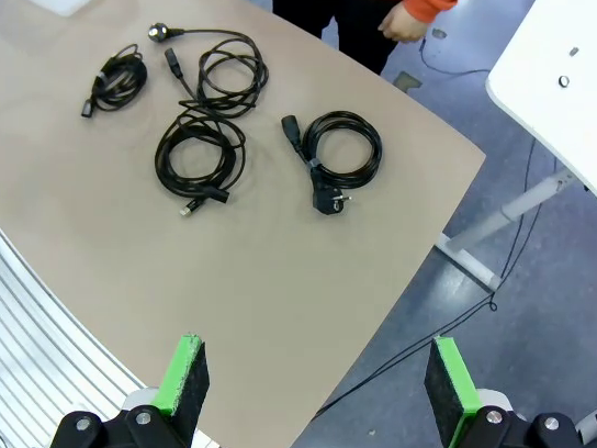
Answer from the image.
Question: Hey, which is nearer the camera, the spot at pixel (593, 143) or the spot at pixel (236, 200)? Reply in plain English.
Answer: The closer one is the spot at pixel (236, 200).

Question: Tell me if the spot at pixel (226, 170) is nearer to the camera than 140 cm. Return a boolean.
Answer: true

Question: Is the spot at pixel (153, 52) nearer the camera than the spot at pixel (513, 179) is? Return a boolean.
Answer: true

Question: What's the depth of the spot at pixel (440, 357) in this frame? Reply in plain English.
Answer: It's 11.7 cm away.

